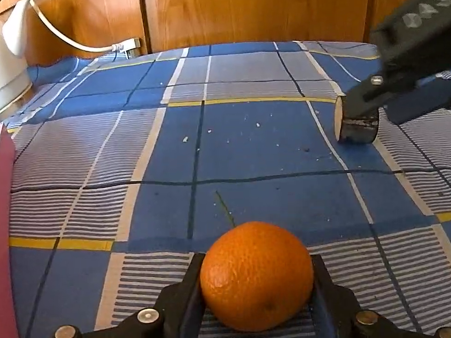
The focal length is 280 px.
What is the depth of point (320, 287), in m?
0.091
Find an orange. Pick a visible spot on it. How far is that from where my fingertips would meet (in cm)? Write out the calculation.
Where the fingertips would meet: at (255, 262), depth: about 13.1 cm
Orange: at (257, 275), depth: about 8.7 cm
Ahead = object depth - fingertip depth = 8.7 - 13.1 = -4.4 cm
Right of the fingertips: about 0.1 cm
Down from the fingertips: about -0.7 cm
Total distance = sqrt(ahead^2 + right^2 + down^2) = sqrt((-4.4)^2 + 0.1^2 + (-0.7)^2) = 4.5 cm
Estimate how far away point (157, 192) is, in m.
0.159
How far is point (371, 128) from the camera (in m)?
0.182
